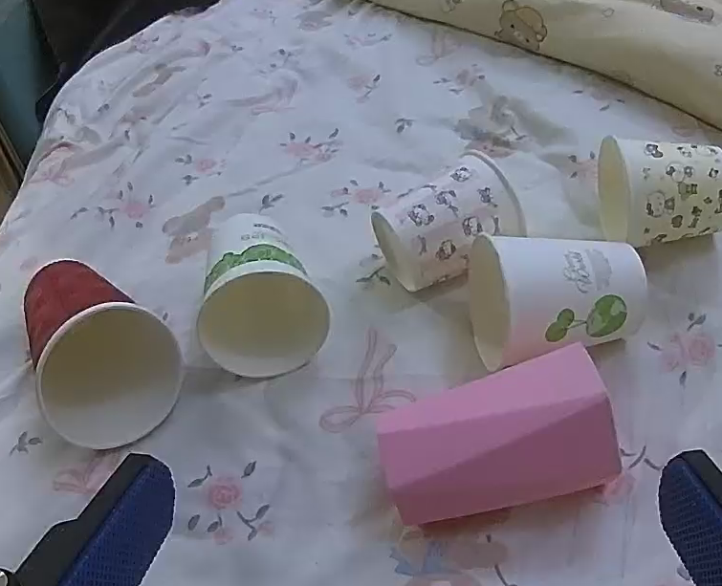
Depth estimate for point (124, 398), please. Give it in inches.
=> Depth: 12.3in.
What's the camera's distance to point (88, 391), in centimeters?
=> Roughly 29.5cm.
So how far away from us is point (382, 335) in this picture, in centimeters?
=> It's 33.5cm away.
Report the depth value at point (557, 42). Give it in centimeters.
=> Roughly 46.5cm.
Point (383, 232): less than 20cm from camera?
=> no
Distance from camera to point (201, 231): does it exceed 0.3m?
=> yes
